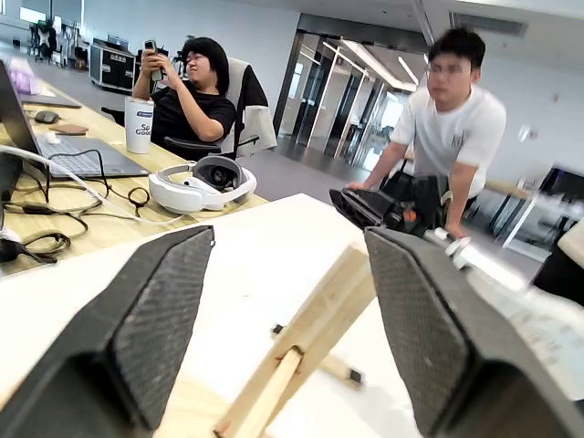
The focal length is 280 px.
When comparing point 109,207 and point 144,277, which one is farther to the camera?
point 109,207

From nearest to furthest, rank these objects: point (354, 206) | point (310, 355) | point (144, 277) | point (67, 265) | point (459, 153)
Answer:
1. point (144, 277)
2. point (310, 355)
3. point (354, 206)
4. point (67, 265)
5. point (459, 153)

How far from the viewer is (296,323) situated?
16.5 centimetres

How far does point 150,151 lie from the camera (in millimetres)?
996

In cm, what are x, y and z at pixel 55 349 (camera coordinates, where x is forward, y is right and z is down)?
(4.7, -4.0, 2.1)

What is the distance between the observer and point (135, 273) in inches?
2.47

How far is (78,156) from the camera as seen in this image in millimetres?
734

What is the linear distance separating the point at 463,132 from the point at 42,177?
1.366 meters

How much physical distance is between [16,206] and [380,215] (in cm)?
62.4

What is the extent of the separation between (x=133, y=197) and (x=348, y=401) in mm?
603

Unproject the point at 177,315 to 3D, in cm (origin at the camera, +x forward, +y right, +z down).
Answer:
(7.2, -2.9, 2.3)

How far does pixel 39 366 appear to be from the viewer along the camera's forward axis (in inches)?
1.73

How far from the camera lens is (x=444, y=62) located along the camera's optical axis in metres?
1.020

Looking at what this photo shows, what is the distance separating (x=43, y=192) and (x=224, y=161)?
1.309 feet

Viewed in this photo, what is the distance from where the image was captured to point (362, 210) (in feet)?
0.882

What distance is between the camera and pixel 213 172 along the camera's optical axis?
2.628 feet

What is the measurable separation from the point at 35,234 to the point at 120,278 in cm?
51.7

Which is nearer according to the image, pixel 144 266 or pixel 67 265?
pixel 144 266

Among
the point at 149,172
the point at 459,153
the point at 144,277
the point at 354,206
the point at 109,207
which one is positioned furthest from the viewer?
the point at 459,153

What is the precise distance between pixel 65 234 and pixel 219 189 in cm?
39.7

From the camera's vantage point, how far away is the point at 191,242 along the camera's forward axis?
0.081 metres

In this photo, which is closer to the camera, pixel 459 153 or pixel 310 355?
pixel 310 355

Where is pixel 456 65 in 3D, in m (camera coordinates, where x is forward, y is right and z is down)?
(1.008, 0.607, -0.583)
